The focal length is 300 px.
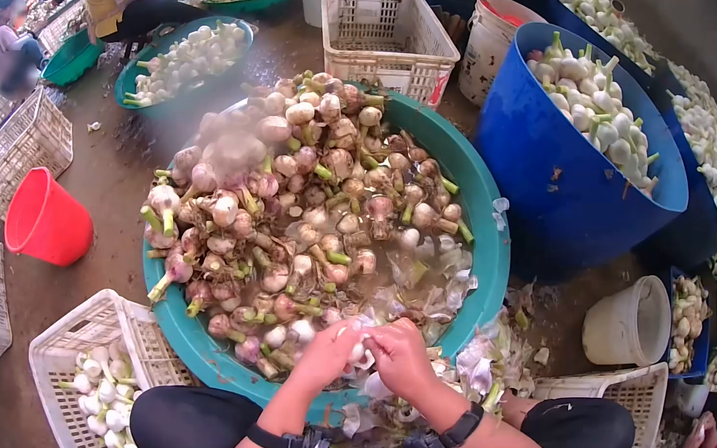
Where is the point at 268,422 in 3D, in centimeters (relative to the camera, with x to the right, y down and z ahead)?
(-9.9, 23.3, 28.2)

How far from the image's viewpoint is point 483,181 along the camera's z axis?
61.4 centimetres

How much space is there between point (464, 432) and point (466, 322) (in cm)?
27.5

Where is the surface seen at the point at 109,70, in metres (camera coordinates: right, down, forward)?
(-1.463, -0.926, 1.138)

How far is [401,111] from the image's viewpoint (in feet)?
2.339

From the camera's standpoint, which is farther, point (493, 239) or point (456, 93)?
point (456, 93)

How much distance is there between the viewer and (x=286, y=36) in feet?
3.580

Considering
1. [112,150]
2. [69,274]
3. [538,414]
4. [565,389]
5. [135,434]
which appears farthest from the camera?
[112,150]

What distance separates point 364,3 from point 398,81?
50.4cm

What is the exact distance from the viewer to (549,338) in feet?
2.267

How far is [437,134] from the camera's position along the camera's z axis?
26.82 inches

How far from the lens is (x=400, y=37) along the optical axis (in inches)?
43.56

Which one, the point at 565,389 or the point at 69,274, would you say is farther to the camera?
the point at 69,274

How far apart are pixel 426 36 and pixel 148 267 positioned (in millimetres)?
1056

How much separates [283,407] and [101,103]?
1479 mm

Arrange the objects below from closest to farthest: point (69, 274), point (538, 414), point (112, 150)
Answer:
1. point (538, 414)
2. point (69, 274)
3. point (112, 150)

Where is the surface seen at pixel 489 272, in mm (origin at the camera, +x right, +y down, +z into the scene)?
(264, 96, 556)

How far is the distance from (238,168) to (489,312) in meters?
0.518

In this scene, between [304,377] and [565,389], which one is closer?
[304,377]

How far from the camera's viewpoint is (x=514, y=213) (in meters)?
0.643

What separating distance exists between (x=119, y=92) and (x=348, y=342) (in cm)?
108.6

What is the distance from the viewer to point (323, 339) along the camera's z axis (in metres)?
0.368

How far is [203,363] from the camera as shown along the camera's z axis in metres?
0.422
